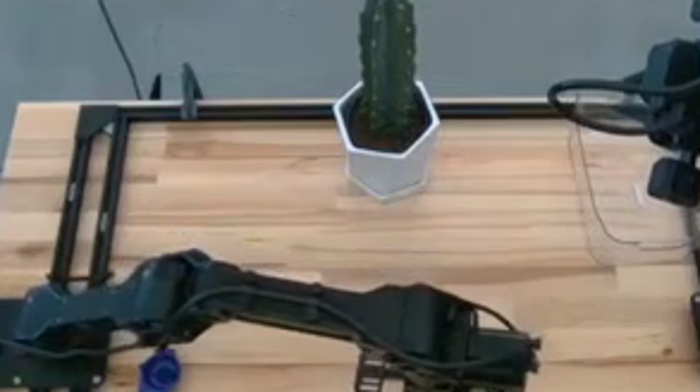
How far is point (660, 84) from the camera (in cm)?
57.4
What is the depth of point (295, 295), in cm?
69.9
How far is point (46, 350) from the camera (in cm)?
91.3
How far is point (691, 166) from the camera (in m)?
0.627
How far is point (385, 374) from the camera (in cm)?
85.9
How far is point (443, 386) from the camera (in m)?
0.794
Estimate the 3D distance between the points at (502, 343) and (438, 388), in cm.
10.6
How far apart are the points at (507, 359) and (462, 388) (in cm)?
13.9
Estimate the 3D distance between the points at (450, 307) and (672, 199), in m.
0.235
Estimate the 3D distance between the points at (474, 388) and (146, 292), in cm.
36.3
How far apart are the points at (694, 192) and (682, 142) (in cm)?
4.4
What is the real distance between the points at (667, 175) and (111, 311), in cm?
56.1
